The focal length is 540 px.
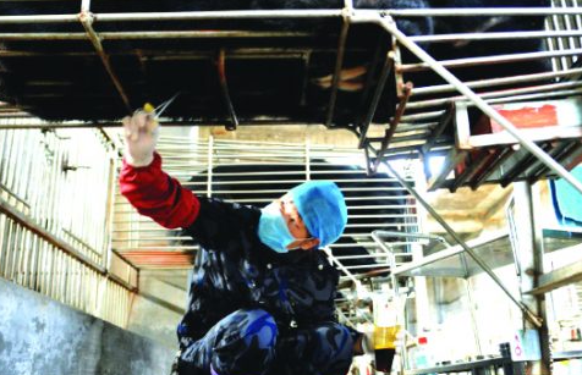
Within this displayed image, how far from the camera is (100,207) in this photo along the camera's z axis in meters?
3.74

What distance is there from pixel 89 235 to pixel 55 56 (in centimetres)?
211

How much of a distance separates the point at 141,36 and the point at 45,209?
5.25ft

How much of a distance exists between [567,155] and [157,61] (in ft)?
4.48

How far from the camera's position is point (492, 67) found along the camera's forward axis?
1.72m

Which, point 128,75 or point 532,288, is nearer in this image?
point 128,75

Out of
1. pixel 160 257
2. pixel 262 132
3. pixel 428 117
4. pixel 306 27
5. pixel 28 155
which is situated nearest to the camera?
pixel 306 27

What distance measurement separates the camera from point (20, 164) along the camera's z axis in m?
2.42

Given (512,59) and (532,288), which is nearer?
(512,59)

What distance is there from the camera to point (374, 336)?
3.52 meters

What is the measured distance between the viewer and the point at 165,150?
182 inches

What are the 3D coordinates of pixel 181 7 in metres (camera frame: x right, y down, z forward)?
(-0.31, -0.50, 1.51)

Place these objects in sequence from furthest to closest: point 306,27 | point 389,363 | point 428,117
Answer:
point 389,363
point 428,117
point 306,27

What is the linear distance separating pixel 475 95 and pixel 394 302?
244 centimetres

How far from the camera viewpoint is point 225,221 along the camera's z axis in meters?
1.90

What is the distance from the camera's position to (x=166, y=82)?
1727mm

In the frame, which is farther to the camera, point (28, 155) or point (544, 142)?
point (28, 155)

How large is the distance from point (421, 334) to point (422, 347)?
1.95 feet

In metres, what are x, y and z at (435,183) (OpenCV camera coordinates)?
(0.54, -0.01, 2.00)

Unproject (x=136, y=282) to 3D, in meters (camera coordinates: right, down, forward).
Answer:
(-1.38, 0.85, 4.79)

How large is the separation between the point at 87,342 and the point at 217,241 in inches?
23.7

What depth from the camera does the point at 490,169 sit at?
1.88m

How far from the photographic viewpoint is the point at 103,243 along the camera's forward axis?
372 centimetres
